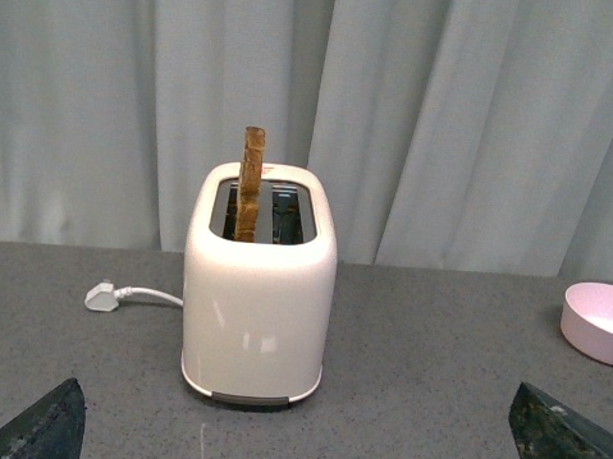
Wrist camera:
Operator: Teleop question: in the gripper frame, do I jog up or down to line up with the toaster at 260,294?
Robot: Down.
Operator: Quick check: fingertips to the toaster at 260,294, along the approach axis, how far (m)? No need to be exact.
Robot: Roughly 0.27 m.
